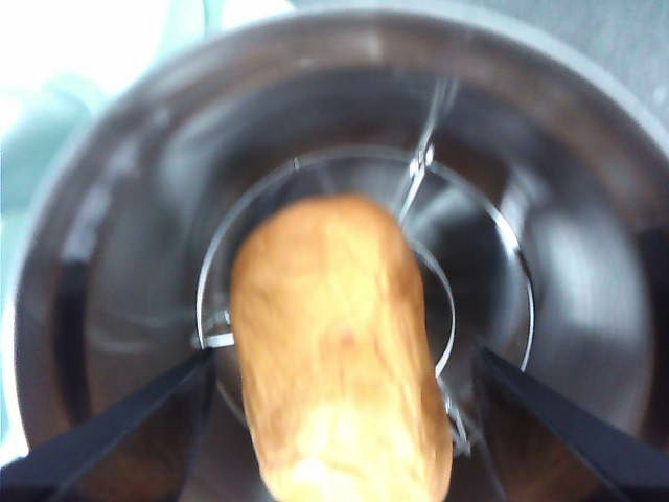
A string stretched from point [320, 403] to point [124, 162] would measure 8 cm.
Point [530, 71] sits 12 cm from the camera.
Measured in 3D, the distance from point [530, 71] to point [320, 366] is 9 cm.
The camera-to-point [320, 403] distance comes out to 10 cm.
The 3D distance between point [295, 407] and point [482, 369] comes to 4 cm.
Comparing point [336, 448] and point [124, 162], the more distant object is point [124, 162].
